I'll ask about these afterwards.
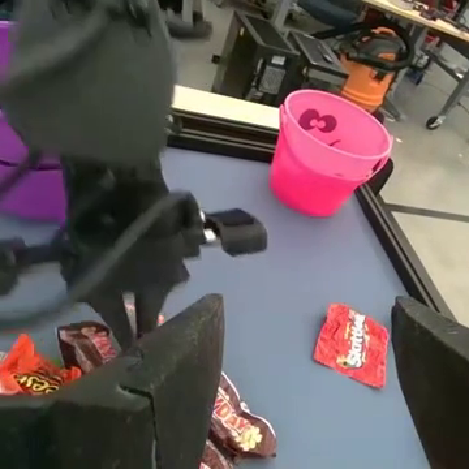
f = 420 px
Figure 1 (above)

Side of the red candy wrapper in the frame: right.
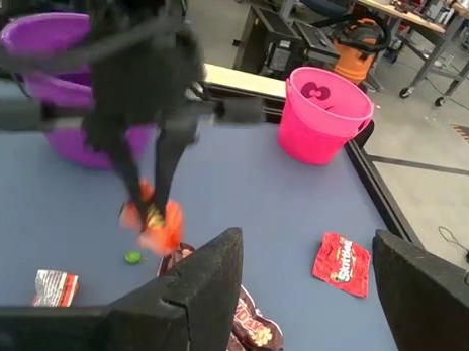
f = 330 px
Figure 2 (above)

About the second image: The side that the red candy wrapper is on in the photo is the right.
